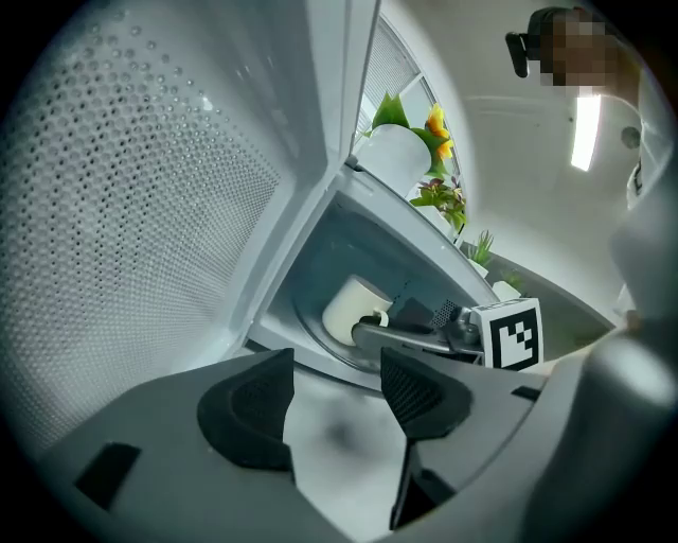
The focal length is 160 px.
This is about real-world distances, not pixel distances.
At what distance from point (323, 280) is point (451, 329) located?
32.2 centimetres

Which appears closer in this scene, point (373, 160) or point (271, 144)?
point (271, 144)

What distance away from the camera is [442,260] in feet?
0.592

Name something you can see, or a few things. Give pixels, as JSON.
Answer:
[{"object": "open perforated door", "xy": [128, 213]}]

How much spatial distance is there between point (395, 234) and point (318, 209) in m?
0.091

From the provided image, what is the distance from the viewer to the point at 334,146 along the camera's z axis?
8.3cm

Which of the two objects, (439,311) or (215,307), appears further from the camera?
(439,311)

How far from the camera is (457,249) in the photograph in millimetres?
178

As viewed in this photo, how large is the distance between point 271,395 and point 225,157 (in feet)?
0.329

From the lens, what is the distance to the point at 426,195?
0.269 m

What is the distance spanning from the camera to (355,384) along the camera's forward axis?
0.744 feet

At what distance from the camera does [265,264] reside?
0.112 metres

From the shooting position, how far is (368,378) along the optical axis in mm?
205

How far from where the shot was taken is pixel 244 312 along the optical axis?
124mm

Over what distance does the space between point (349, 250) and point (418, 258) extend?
0.244 metres

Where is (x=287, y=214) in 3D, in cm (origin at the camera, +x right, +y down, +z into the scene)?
(-3.6, -3.9, 10.4)

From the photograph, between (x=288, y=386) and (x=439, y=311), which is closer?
(x=288, y=386)

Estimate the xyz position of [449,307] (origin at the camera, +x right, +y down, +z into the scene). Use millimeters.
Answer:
(210, 68, 266)
